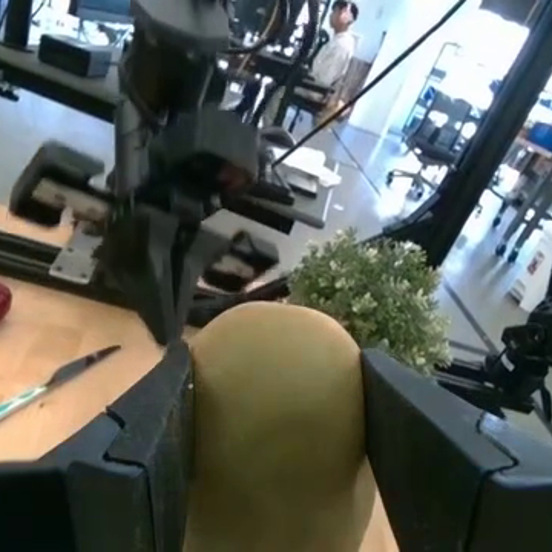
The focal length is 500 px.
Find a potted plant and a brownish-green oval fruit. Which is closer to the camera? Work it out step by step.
Potted plant: pixel (367, 282), depth ~ 48.3 cm
Brownish-green oval fruit: pixel (281, 499), depth ~ 9.1 cm
Comparison: 9.1 < 48.3
Answer: brownish-green oval fruit
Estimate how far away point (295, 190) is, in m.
1.049
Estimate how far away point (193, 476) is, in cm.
9.4
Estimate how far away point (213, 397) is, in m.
0.094
